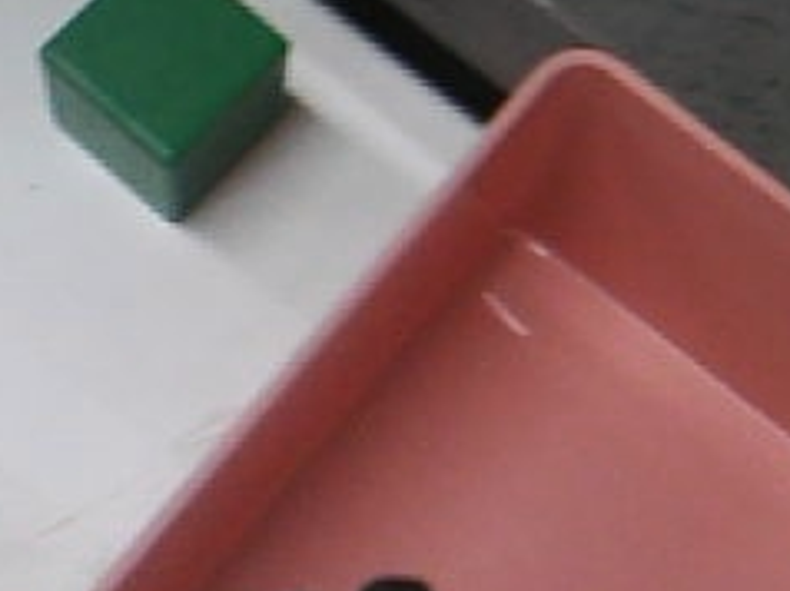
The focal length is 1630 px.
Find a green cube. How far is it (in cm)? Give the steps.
Position in the image: (160, 74)
Endpoints: (90, 4), (244, 150)
Apparent size = √((244 − 90)² + (150 − 4)²) = 212 px
Real size ≈ 5.9 cm
Distance from the camera = focal length × real size ÷ apparent size = 1630 × 5.9 ÷ 212 = 45.4 cm
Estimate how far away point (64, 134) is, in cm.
47.8
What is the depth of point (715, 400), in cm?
46.5
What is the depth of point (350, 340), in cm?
38.0
